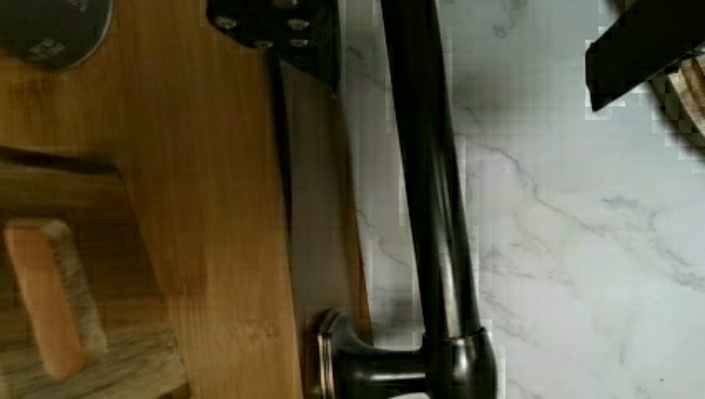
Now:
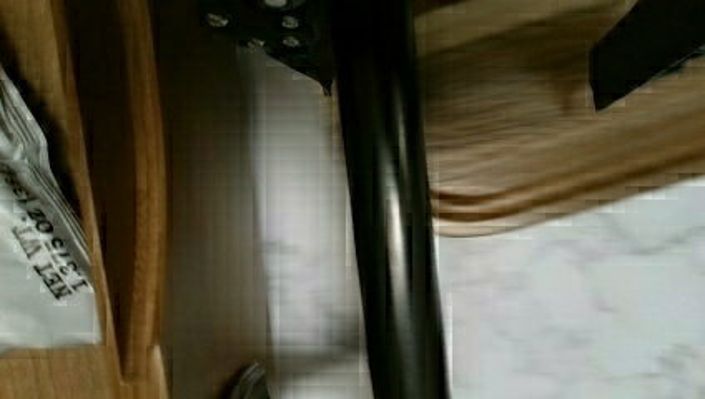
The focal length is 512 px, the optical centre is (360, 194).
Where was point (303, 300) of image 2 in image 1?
[647, 248]
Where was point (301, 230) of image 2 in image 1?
[642, 188]
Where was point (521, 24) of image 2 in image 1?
out of view
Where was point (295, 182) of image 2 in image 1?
[634, 148]
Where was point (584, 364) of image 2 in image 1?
out of view
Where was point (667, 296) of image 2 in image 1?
out of view
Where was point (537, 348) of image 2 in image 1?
out of view
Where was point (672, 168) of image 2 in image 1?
out of view
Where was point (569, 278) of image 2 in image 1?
out of view
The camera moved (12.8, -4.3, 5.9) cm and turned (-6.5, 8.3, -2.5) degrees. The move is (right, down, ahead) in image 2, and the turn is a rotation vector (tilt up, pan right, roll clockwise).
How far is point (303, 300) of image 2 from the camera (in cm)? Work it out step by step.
Same point in image 1: (647, 248)
Lens distortion: small
Corrected for the turn = (647, 248) rotated by (6.5, -8.3, 2.5) degrees = (554, 198)
Disparity in x = 554 − 303 = 251 px
Pixels from centre = 554 − 360 = 194 px
Depth = (focal length × move right − pixels from centre × move ahead) / disparity = (512 × 12.8 − 194 × 5.9) / 251 = (6553.6 − 1144.6) / 251 = 5409 / 251 = 21.5 cm
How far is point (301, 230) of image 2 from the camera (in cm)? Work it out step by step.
Same point in image 1: (642, 188)
Lens distortion: small
Corrected for the turn = (642, 188) rotated by (6.5, -8.3, 2.5) degrees = (554, 142)
Disparity in x = 554 − 301 = 253 px
Pixels from centre = 554 − 360 = 194 px
Depth = (focal length × move right − pixels from centre × move ahead) / disparity = (512 × 12.8 − 194 × 5.9) / 253 = (6553.6 − 1144.6) / 253 = 5409 / 253 = 21.4 cm
